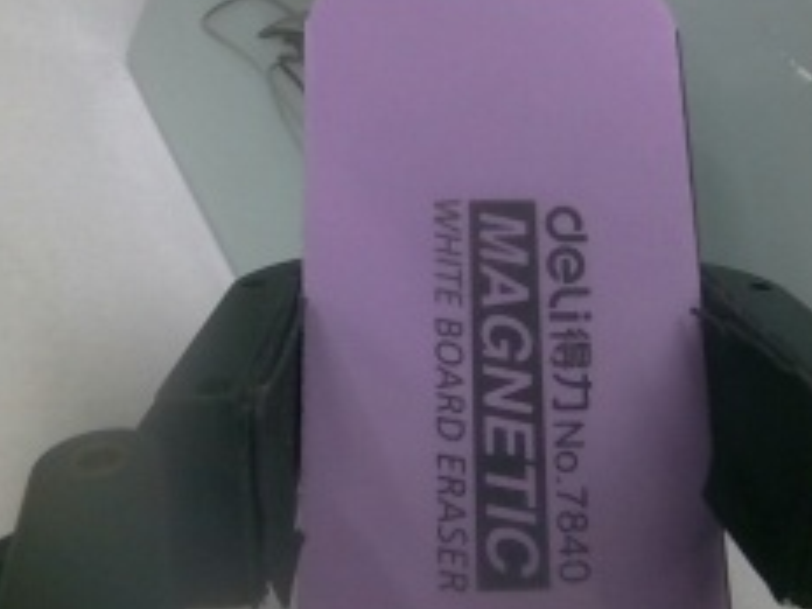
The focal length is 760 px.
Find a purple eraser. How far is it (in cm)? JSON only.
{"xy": [509, 572], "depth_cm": 8.3}
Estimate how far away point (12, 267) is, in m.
0.206
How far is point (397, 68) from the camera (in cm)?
8.6
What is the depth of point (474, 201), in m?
0.087
